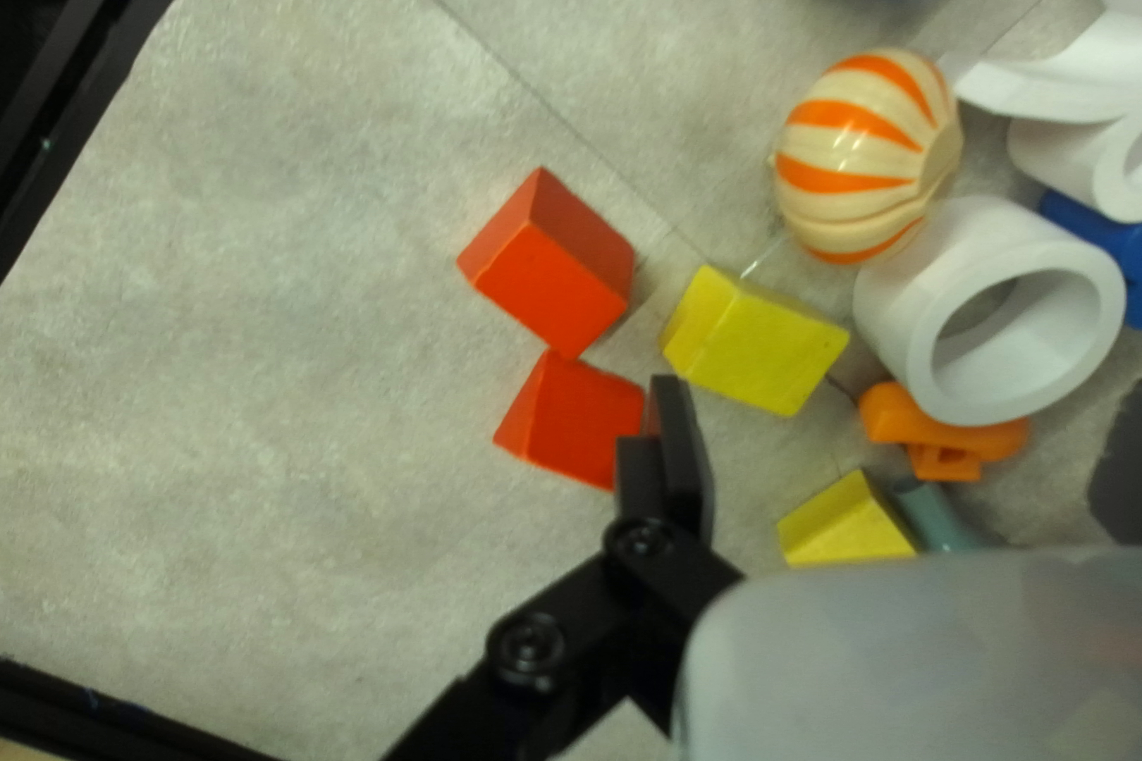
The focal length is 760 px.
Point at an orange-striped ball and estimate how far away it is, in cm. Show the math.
Location: (867, 156)
Opposite edges: (800, 101), (930, 206)
Size in pixels = sqrt((930 - 800)**2 + (206 - 101)**2) = 167 px
Actual size ~ 4.2 cm
Depth = focal length * actual size / size in pixels = 760 * 4.2 / 167 = 19.1 cm
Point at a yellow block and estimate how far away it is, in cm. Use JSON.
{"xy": [756, 337], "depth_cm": 22.2}
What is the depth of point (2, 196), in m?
0.214
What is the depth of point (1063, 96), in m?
0.187
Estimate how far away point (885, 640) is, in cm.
7.3
